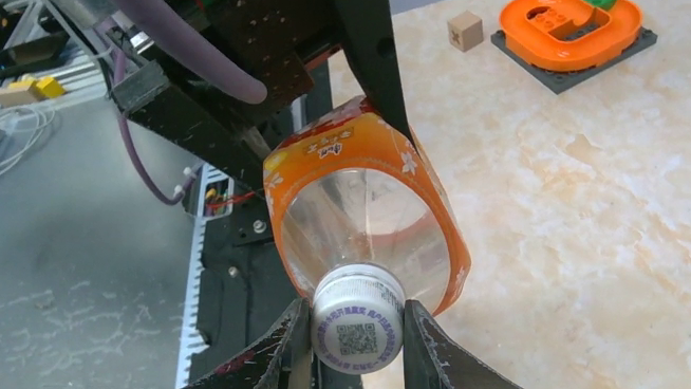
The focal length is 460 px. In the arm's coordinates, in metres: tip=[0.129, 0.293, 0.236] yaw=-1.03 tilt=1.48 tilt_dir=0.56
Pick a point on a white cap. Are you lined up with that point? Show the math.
White cap: pixel (357, 298)
Where the gripper would land if lowered straight down: (360, 312)
Offset right in the picture ≈ 0.002 m
Offset up in the picture ≈ -0.002 m
Picture right, in the arm's axes = (cos(yaw), sin(yaw)) = (cos(-1.03), sin(-1.03)) = (0.515, -0.857)
Picture up, in the arm's axes = (-sin(yaw), cos(yaw)) = (0.857, 0.515)
Move = offset right · picture right + offset up · picture up = 0.002 · (0.515, -0.857) + (-0.002) · (0.857, 0.515) = (-0.001, -0.003) m
Target = tip + move = (0.129, 0.293) + (-0.001, -0.003) = (0.128, 0.290) m
Distance to move = √((-0.001)² + (-0.003)²) = 0.003 m
Lined up (within 0.02 m)? 0.003 < 0.02, so yes
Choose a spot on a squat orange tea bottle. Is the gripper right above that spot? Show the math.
Squat orange tea bottle: pixel (373, 252)
Where the gripper would land if lowered straight down: (360, 312)
Offset right in the picture ≈ 0.003 m
Offset up in the picture ≈ 0.030 m
Picture right, in the arm's axes = (cos(yaw), sin(yaw)) = (cos(-1.03), sin(-1.03)) = (0.515, -0.857)
Picture up, in the arm's axes = (-sin(yaw), cos(yaw)) = (0.857, 0.515)
Move = offset right · picture right + offset up · picture up = 0.003 · (0.515, -0.857) + 0.030 · (0.857, 0.515) = (0.027, 0.013) m
Target = tip + move = (0.129, 0.293) + (0.027, 0.013) = (0.156, 0.306) m
Distance to move = √(0.027² + 0.013²) = 0.030 m
Lined up (within 0.02 m)? 0.030 ≥ 0.02, so no
